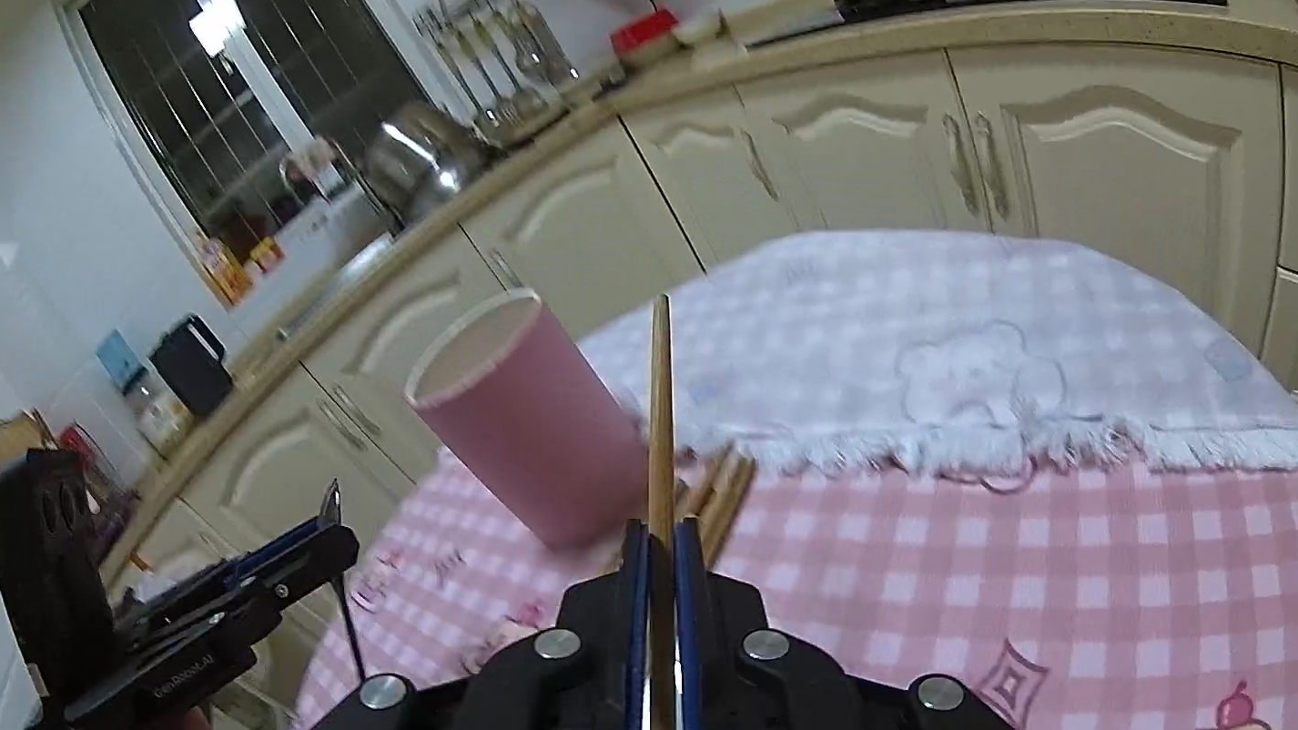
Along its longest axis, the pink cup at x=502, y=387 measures 13.6 centimeters.
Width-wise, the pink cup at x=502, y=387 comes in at 7.5 centimeters.
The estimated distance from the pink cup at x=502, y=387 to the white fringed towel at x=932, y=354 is 20.0 centimeters.
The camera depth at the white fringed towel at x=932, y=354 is 25.2 centimeters.
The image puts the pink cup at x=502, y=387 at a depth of 22.7 centimeters.
